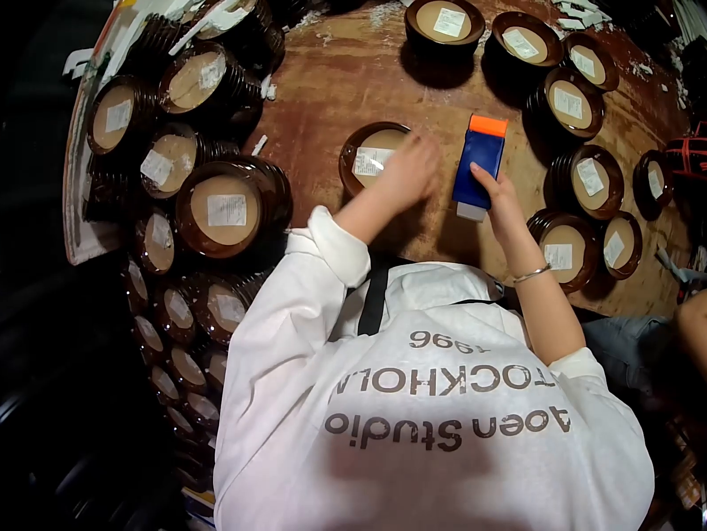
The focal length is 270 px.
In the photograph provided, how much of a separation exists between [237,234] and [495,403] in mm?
406

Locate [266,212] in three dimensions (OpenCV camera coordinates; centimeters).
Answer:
(-13.4, -8.1, 39.7)

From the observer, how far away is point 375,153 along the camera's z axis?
0.44 meters

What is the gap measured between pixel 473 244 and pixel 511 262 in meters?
0.22

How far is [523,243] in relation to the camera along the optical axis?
0.975ft

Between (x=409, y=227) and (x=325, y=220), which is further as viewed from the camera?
(x=409, y=227)

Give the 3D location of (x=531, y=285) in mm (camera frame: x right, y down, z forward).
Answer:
(225, 25, 291)

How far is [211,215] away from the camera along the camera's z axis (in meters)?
0.39

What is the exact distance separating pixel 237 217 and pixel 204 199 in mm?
65

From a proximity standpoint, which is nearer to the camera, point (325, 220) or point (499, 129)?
point (325, 220)

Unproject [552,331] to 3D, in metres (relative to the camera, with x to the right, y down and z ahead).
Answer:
(0.246, 0.084, 0.264)

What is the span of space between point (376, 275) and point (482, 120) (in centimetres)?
32.3

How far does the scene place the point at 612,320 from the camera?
47.0cm

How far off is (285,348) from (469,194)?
0.30m

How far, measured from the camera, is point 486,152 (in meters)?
0.33

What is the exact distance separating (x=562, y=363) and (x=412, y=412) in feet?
0.68

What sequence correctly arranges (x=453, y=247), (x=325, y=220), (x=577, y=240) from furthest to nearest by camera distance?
(x=453, y=247) → (x=577, y=240) → (x=325, y=220)

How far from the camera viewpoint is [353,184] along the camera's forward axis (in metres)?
0.43

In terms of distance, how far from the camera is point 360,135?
0.41 meters

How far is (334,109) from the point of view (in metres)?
0.52

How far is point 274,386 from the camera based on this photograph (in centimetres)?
20.6

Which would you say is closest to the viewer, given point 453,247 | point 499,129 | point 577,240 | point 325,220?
point 325,220

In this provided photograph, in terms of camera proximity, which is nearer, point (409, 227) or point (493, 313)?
point (493, 313)
